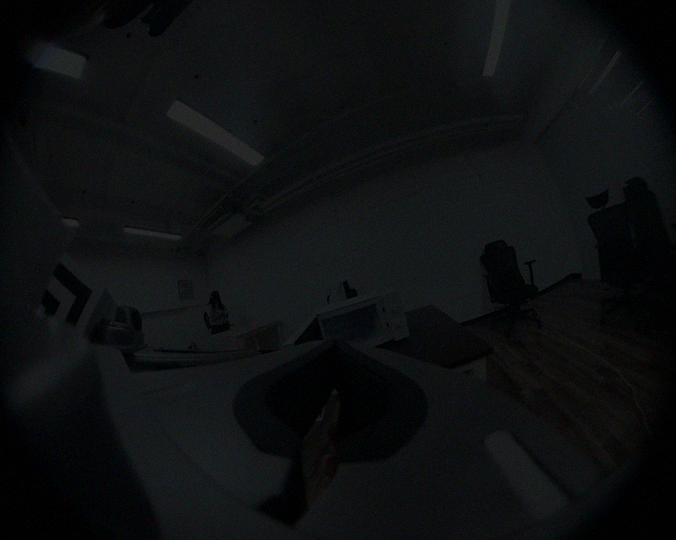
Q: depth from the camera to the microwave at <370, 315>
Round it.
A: 0.9 m
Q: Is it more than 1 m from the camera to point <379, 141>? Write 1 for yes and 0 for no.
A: 1
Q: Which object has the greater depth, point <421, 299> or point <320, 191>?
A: Point <320, 191>
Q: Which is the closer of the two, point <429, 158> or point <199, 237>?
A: Point <429, 158>
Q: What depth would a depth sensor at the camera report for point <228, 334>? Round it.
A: 2.3 m
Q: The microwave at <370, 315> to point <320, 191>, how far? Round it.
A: 2.7 m
